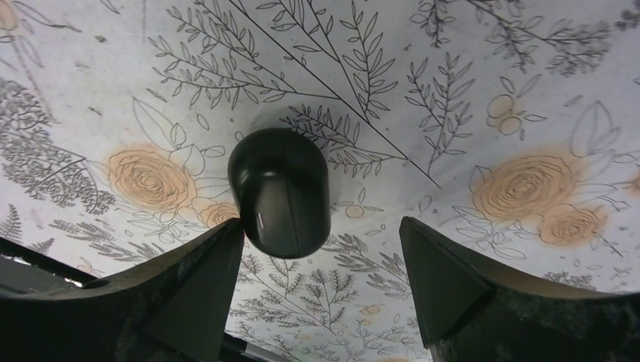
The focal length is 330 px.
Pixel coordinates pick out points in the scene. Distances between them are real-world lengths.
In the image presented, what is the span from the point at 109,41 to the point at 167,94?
0.079ft

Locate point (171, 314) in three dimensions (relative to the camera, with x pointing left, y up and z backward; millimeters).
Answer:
(38, -32, -81)

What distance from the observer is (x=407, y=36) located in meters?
0.106

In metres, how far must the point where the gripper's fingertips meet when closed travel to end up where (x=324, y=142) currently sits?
0.038

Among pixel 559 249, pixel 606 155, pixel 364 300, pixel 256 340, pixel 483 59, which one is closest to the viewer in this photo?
pixel 483 59

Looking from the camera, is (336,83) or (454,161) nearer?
(336,83)

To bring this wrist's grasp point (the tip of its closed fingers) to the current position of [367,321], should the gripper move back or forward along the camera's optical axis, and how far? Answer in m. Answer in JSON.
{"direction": "forward", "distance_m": 0.088}

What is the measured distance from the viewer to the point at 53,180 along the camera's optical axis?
0.155 metres

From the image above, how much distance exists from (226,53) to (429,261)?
99 millimetres

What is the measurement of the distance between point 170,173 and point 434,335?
12.7 centimetres

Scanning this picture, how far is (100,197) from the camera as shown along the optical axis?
0.161 meters

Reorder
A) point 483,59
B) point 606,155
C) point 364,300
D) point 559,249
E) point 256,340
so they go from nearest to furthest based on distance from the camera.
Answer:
1. point 483,59
2. point 606,155
3. point 559,249
4. point 364,300
5. point 256,340

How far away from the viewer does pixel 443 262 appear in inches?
3.79

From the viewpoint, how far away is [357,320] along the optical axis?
0.775 feet

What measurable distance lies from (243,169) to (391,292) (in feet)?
0.446

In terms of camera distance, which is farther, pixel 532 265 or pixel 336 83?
pixel 532 265

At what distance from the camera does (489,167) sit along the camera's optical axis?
14.0cm

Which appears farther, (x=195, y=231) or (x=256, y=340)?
(x=256, y=340)

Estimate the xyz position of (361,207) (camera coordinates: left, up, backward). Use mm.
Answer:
(-18, -11, -159)

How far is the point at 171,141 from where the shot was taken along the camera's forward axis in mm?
137

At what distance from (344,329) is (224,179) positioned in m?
0.160

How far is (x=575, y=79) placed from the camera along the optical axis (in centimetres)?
11.3

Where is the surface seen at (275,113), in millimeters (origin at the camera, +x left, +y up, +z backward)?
(18, 28, -126)

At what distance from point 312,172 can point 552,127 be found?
9.5 cm

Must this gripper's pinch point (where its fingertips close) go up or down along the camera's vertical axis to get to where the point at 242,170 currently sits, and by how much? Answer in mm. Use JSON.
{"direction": "up", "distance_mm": 24}

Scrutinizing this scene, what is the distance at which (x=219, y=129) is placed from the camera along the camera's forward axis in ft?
0.434

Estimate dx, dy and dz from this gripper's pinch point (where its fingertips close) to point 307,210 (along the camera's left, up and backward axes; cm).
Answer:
(0.5, 0.8, 1.9)
